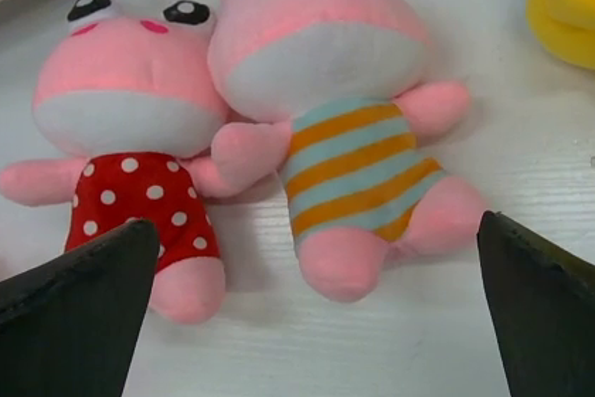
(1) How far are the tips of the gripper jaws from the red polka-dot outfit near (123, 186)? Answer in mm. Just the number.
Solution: 175
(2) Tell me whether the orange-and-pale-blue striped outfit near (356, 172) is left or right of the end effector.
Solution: right
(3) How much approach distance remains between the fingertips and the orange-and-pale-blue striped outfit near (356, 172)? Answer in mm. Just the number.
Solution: 82
